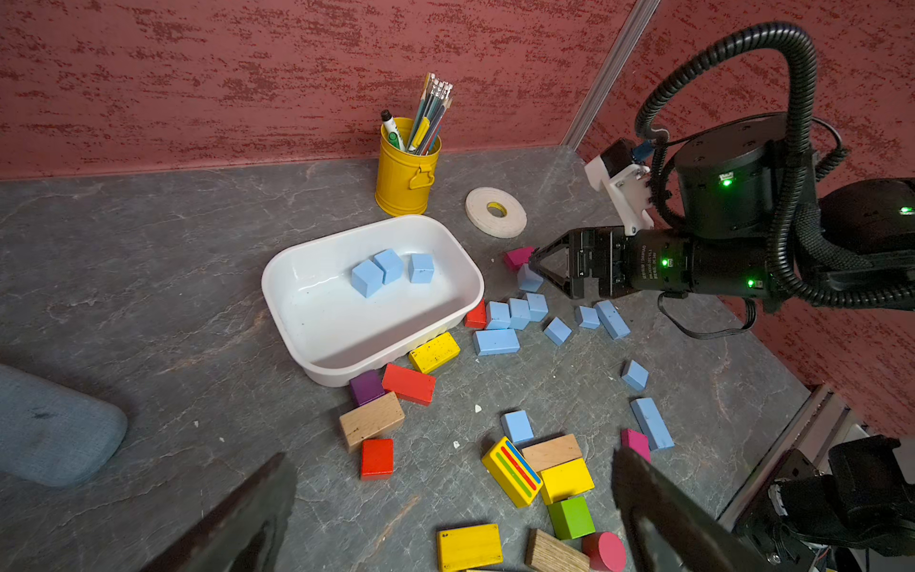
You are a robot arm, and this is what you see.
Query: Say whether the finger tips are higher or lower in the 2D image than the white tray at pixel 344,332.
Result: lower
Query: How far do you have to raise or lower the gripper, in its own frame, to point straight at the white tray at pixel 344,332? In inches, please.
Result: 5.6 in down
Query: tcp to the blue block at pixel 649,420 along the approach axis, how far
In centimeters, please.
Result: 24.5 cm
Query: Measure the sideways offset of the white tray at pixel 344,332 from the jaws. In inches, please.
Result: 5.3 in left
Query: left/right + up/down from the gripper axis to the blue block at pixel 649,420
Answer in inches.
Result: 10.4 in right; 10.2 in down
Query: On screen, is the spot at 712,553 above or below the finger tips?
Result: below
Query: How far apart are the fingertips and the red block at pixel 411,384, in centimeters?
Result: 28.7 cm
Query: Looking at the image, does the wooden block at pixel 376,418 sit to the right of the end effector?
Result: no
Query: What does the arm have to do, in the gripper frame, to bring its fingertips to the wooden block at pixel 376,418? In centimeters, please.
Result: 7.8 cm left; 17.4 cm down; 17.1 cm forward
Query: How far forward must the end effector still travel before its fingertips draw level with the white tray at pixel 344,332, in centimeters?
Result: 26.8 cm
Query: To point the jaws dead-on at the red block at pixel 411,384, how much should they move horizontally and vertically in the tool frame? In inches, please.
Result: 1.9 in left; 7.0 in down
